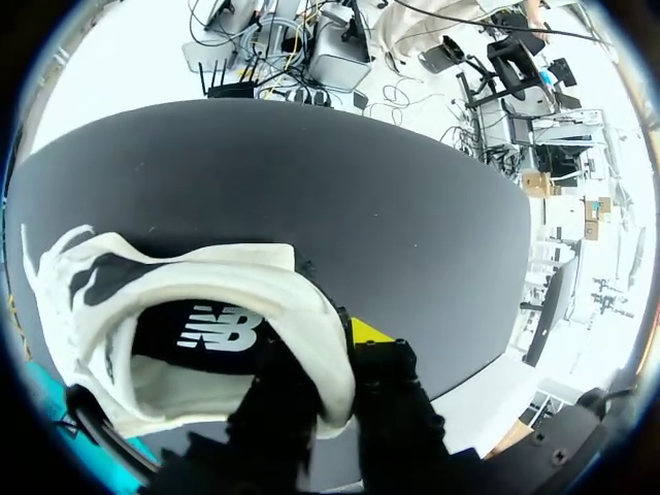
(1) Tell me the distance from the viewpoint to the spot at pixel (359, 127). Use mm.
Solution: 191 millimetres
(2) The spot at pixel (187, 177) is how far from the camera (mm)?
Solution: 145 millimetres
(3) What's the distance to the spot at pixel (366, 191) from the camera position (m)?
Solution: 0.20 metres
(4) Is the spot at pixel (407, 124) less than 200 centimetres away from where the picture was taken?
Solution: yes
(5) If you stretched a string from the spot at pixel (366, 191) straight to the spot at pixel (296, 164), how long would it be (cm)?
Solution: 7 centimetres
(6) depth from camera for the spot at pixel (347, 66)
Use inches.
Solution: 25 inches
